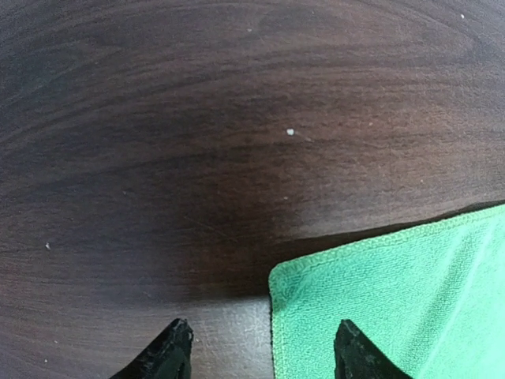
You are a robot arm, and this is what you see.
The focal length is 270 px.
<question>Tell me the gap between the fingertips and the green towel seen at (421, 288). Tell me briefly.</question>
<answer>Measured from the fingertips, the green towel seen at (421, 288) is 92 millimeters away.</answer>
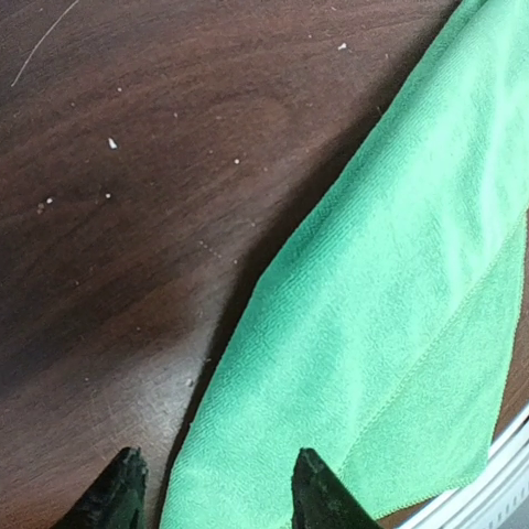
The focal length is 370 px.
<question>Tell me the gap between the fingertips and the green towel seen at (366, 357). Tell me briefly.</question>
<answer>Measured from the fingertips, the green towel seen at (366, 357) is 99 millimeters away.</answer>
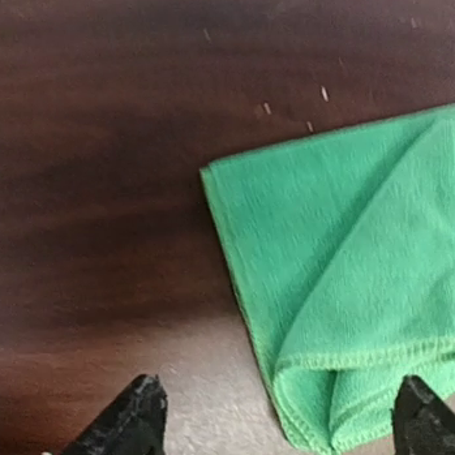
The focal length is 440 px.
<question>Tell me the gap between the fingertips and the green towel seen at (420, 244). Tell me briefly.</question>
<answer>Measured from the fingertips, the green towel seen at (420, 244) is 136 millimeters away.</answer>
